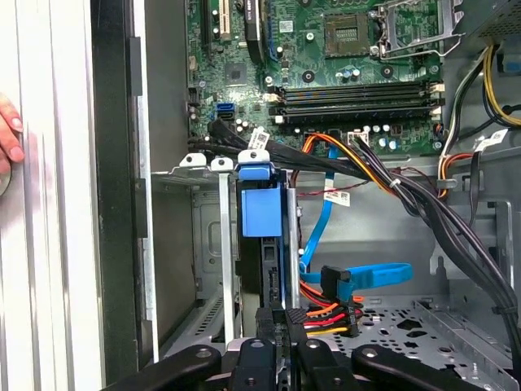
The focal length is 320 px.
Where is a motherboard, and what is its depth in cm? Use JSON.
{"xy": [295, 68], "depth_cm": 31.5}
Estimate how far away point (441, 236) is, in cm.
21.3
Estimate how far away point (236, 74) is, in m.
0.320
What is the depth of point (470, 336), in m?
0.240
